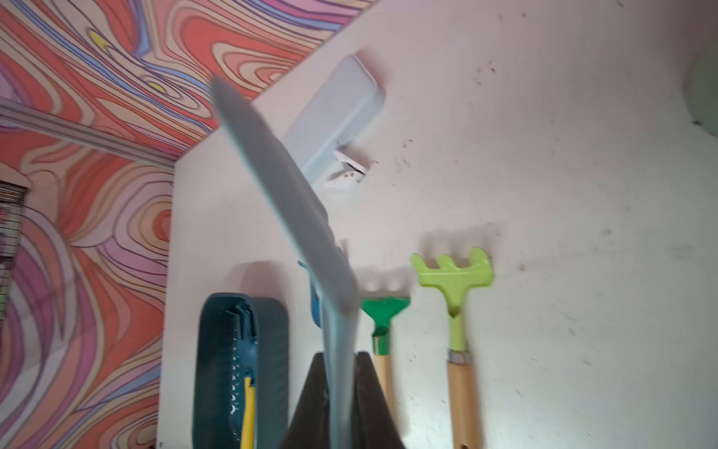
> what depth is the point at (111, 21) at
42.1 centimetres.
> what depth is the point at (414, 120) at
32.3 centimetres.
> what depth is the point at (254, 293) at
46.0 centimetres.
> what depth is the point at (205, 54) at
48.2 centimetres.
